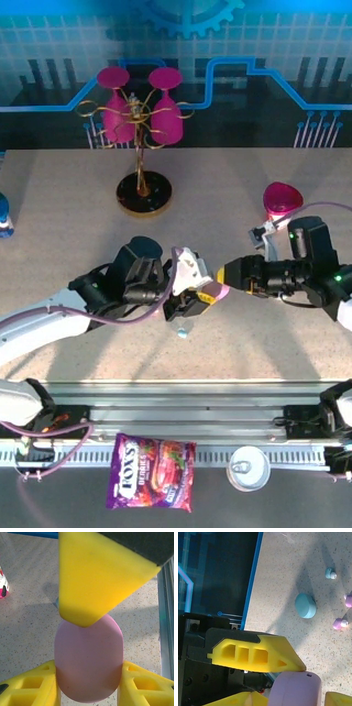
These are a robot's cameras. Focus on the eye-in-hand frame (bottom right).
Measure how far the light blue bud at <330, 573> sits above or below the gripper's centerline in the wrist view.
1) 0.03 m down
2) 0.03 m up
2
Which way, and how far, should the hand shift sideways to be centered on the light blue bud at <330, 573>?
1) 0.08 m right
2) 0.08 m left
1
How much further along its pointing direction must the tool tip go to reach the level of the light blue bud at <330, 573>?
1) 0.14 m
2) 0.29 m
2
